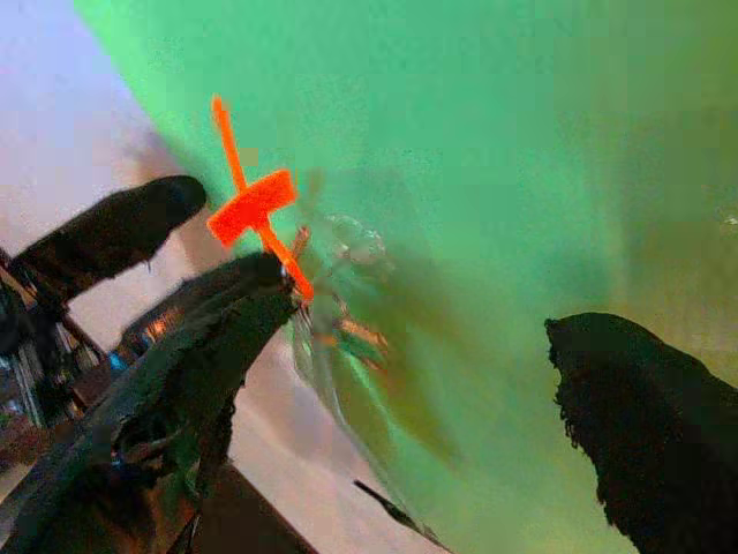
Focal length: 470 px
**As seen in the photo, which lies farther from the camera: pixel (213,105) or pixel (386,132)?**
pixel (213,105)

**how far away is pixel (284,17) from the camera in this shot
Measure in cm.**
10.3

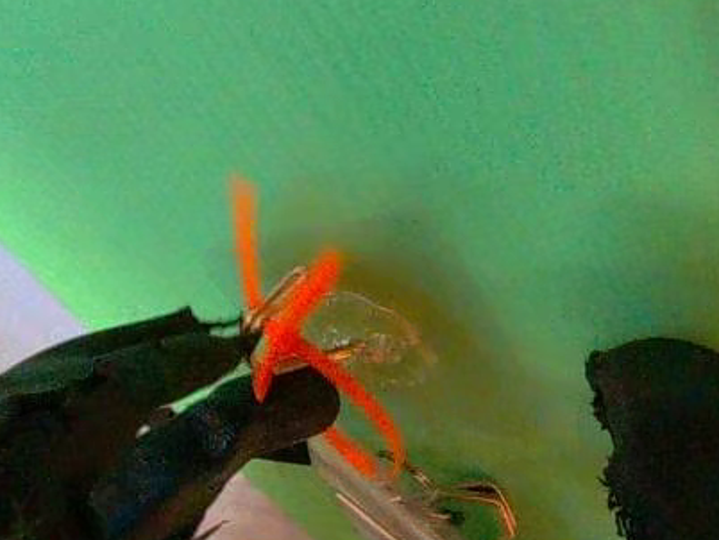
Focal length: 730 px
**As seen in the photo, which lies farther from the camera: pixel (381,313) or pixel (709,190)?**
pixel (381,313)

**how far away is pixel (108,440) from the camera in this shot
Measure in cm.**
7.8

